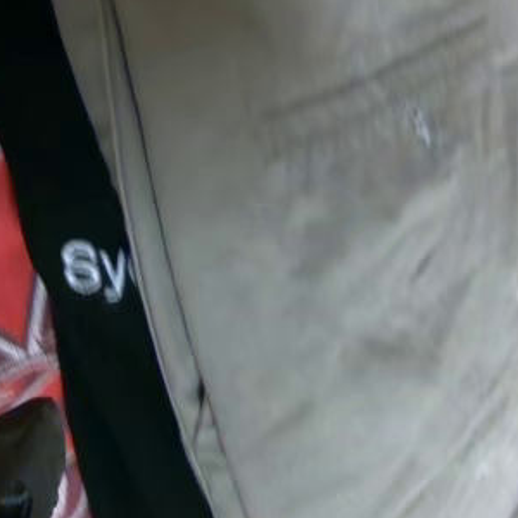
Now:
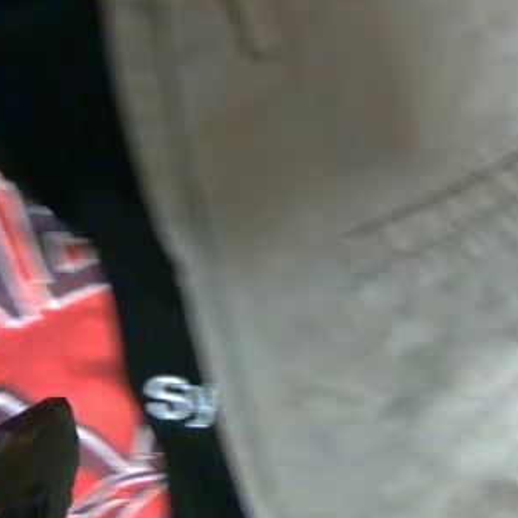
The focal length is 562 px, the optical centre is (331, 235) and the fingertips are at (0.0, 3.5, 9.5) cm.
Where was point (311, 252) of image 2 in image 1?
[232, 129]
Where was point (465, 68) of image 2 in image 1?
out of view
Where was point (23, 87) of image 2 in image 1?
out of view
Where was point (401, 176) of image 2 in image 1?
[300, 72]
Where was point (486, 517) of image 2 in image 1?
[365, 367]
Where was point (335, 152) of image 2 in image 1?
[248, 41]
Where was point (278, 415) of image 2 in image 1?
[201, 276]
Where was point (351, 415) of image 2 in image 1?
[265, 276]
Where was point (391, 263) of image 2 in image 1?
[292, 147]
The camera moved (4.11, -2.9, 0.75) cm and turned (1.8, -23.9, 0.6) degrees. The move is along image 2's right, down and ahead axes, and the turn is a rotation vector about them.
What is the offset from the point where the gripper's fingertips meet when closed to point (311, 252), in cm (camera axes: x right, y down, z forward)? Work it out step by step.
In image 1: (232, 129)
Lens distortion: small
Without the rotation = (232, 129) rotated by (-1.8, 23.9, -0.6) degrees = (469, 146)
Shift in x = 469 − 311 = 158 px
Pixels from centre = 469 − 331 = 138 px
Depth = (focal length × move right − pixels from centre × move ahead) / shift = (562 × 4.11 − 138 × 0.75) / 158 = (2309.82 − 103.5) / 158 = 2206.32 / 158 = 14.0 cm
Right of the camera = (x − centre x) × depth / focal length = (311 − 331) × 14.0 / 562 = -0.5 cm
Down from the camera = (y − centre y) × depth / focal length = (252 − 235) × 14.0 / 562 = 0.4 cm
From the fingertips = (right, down, depth) − fingertips = (-0.5, 0.4, 14.0) − (0.0, 3.5, 9.5) = (-0.5, -3.1, 4.5) cm
Between the fingers? no
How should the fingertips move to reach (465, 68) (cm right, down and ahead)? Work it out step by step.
In image 1: out of view, so can't triangulate
Depth ≈ 16.4 cm
Right of the camera = (x − centre x) × depth / focal length = (465 − 331) × 16.4 / 562 = 3.9 cm
Down from the camera = (y − centre y) × depth / focal length = (68 − 235) × 16.4 / 562 = -4.9 cm
From the fingertips = (right, down, depth) − fingertips = (3.9, -4.9, 16.4) − (0.0, 3.5, 9.5) = (3.9, -8.4, 6.9) cm
Between the fingers? no
